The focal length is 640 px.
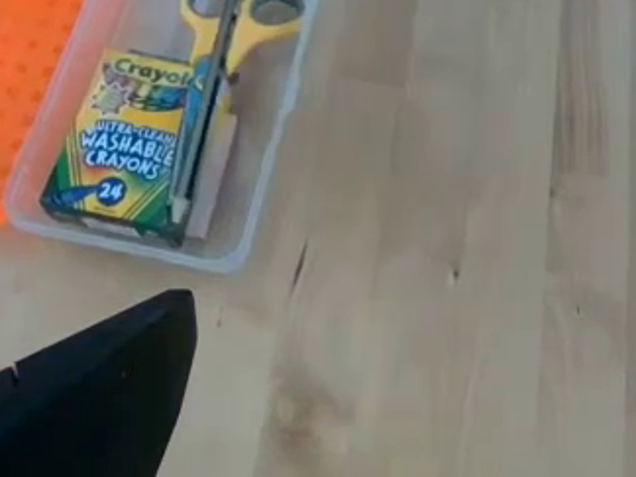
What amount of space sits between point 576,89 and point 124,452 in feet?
1.228

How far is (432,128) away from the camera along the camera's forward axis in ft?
1.261

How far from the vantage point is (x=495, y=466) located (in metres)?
0.326

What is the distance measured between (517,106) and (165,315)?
334mm

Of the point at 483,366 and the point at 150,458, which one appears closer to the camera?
the point at 150,458

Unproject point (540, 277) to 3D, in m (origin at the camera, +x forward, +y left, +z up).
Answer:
(0.353, -0.127, -0.022)

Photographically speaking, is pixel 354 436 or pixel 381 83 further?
pixel 381 83

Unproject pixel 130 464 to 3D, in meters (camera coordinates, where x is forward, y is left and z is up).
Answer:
(0.092, 0.026, -0.032)

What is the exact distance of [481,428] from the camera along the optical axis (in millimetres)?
332

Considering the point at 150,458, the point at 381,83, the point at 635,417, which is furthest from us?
the point at 381,83

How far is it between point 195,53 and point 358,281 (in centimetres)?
15.9

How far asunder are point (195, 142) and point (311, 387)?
145 millimetres

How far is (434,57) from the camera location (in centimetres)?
39.9

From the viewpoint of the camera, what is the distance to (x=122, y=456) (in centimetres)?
9.0

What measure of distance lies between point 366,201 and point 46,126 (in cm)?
18.2

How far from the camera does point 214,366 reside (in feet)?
1.144

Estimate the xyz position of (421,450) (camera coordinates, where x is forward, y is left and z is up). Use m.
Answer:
(0.330, -0.054, -0.110)

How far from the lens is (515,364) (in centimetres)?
34.0

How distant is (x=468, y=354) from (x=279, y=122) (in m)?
0.169

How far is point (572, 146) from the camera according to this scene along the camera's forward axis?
1.235 feet

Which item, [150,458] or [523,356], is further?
[523,356]

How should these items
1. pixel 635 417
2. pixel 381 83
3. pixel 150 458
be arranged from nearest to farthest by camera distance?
pixel 150 458 < pixel 635 417 < pixel 381 83

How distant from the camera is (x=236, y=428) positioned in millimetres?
338
